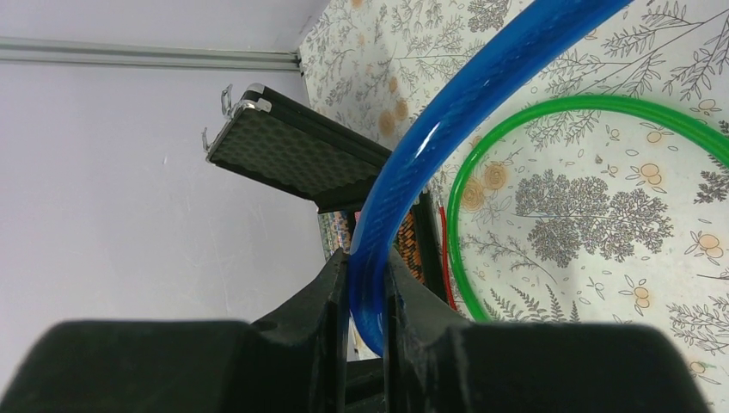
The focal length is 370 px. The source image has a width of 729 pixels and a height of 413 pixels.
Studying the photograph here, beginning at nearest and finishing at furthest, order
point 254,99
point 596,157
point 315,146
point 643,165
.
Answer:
point 643,165, point 596,157, point 254,99, point 315,146

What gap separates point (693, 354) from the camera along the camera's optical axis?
26.7 cm

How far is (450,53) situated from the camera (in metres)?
0.417

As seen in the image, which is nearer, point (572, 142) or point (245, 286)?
point (572, 142)

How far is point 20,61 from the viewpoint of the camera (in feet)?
1.965

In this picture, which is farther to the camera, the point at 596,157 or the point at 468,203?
the point at 468,203

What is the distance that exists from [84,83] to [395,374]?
0.785 metres

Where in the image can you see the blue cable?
[447, 113]

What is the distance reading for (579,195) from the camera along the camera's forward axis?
319 millimetres

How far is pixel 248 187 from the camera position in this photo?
2.500 ft

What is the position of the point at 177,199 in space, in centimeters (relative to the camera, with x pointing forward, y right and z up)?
(69.5, -35.8, 2.2)

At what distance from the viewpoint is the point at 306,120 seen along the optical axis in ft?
1.308

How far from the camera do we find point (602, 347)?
33 mm

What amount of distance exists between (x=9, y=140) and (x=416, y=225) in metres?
0.653

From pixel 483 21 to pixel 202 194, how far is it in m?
0.578

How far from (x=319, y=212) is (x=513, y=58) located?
0.617m

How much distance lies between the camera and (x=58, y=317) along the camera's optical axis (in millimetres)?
609

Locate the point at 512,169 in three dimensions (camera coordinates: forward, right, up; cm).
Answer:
(37.2, 14.5, 4.2)
